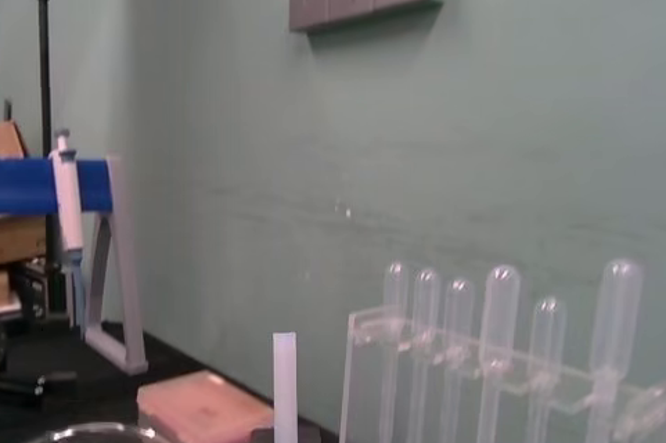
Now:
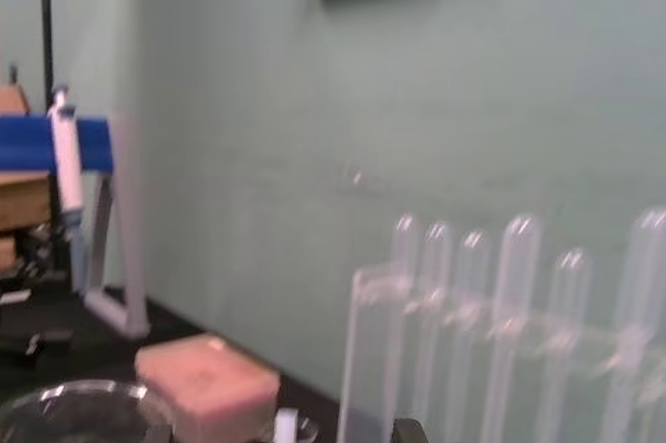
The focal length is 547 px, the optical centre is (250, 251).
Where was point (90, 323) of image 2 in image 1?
[91, 360]
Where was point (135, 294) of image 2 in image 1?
[133, 330]
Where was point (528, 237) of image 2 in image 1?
[509, 283]
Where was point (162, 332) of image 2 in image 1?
[160, 367]
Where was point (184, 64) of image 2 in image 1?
[178, 102]
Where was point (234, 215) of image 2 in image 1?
[229, 249]
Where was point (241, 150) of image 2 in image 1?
[235, 185]
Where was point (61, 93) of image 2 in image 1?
[62, 137]
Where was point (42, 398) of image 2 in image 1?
[53, 439]
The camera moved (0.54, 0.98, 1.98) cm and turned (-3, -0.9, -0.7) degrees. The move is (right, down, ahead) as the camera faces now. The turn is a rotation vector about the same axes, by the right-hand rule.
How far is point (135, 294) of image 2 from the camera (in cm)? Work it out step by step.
Match in image 1: (133, 330)
Lens distortion: small
With the camera's turn undone = (133, 330) rotated by (3, 0.9, 0.7) degrees = (142, 299)
Parallax in x = 142 − 135 = 7 px, too small to triangulate
Depth by eye ≈ 69.4 cm
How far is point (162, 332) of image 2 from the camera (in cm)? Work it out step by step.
Match in image 1: (160, 367)
Lens distortion: small
With the camera's turn undone = (160, 367) rotated by (3, 0.9, 0.7) degrees = (168, 336)
Parallax in x = 168 − 162 = 6 px, too small to triangulate
Depth by eye ≈ 69.8 cm
